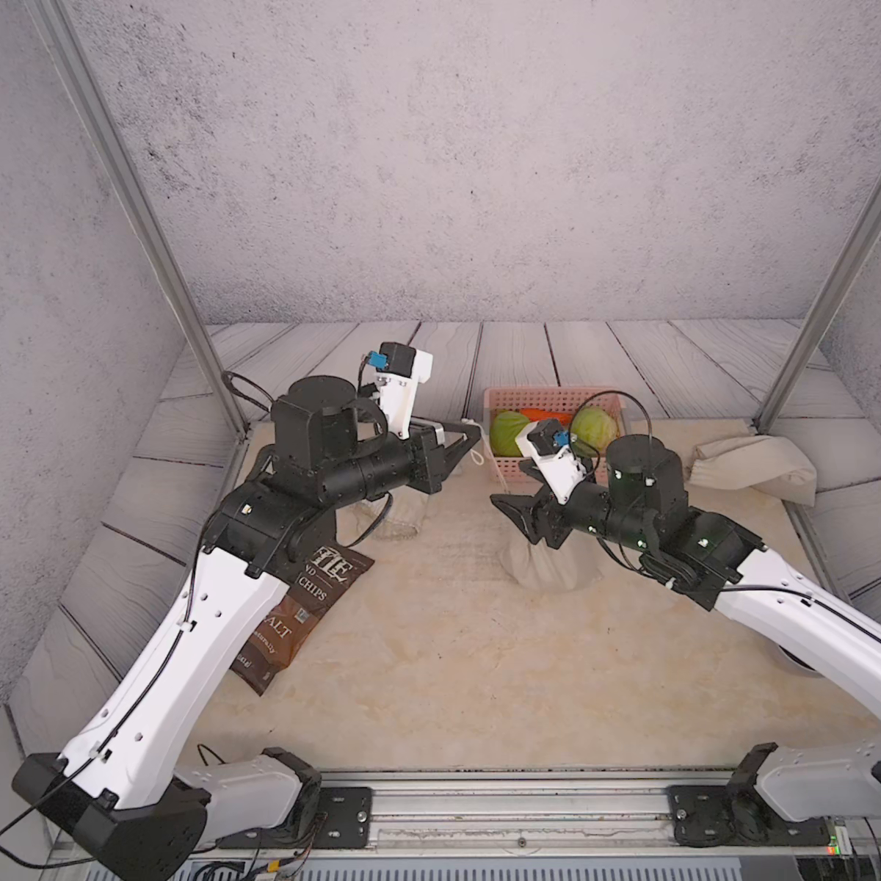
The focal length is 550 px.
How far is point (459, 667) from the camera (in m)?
0.88
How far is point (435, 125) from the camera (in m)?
0.83
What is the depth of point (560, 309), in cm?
106.2
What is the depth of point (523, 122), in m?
0.83
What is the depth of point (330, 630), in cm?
92.8
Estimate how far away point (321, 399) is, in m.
0.46
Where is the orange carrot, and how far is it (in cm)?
(534, 414), 123.2 cm
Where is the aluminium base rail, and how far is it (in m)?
(429, 815), 0.758 m
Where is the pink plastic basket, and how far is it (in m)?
(593, 415), 1.136 m
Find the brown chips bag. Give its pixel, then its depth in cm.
(331, 575), 95.5 cm
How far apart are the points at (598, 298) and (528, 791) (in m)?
0.83
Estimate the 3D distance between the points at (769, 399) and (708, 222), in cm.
45.6
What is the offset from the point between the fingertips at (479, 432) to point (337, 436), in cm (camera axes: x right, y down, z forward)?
-12.1, 1.1, -15.1
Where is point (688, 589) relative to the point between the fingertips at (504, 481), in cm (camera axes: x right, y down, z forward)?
15.9, 9.4, -18.9
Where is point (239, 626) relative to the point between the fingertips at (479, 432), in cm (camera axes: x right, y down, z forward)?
-18.7, 16.0, -18.9
